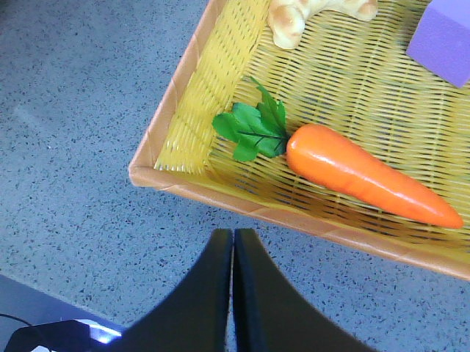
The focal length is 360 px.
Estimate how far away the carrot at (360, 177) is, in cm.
26.4
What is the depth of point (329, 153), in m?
0.265
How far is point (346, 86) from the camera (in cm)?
33.2
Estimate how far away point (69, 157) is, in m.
0.315
